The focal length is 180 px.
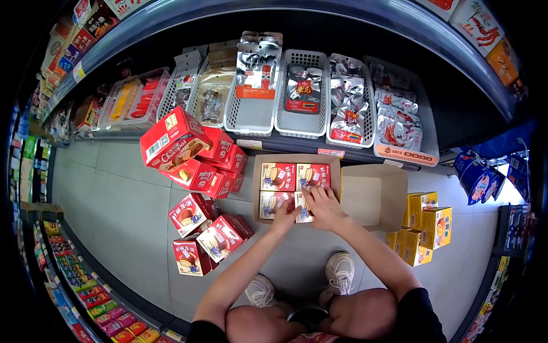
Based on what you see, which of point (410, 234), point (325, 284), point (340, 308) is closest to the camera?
point (340, 308)

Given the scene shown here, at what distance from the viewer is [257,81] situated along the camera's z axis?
0.43 metres

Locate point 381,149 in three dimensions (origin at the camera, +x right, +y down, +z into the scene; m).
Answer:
(0.259, -0.054, 0.368)

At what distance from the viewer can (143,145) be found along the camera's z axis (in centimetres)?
26.9

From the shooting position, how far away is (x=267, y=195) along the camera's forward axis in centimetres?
53.9

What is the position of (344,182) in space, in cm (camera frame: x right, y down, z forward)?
(26.8, 4.1, 64.1)

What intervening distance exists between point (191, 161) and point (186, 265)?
0.30 meters

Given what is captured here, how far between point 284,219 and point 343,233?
0.458 ft

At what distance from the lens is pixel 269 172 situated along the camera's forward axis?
0.55m

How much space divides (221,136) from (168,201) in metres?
0.46

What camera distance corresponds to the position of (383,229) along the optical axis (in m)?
0.50

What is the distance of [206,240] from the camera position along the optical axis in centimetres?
41.3

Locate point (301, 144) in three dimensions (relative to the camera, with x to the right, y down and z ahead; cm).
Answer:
(6.9, -7.0, 44.9)

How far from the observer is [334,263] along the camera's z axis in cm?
50.6

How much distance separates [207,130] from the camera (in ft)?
1.18

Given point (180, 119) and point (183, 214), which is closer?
point (180, 119)

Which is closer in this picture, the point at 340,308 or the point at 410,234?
the point at 340,308

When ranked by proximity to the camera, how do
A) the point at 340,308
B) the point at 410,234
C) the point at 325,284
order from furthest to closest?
the point at 325,284
the point at 410,234
the point at 340,308

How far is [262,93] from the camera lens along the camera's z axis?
1.502ft

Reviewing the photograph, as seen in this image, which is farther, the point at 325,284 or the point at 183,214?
the point at 325,284

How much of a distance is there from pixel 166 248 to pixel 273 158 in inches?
23.05

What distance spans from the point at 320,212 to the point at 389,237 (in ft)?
1.22

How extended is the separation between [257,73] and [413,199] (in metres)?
0.58
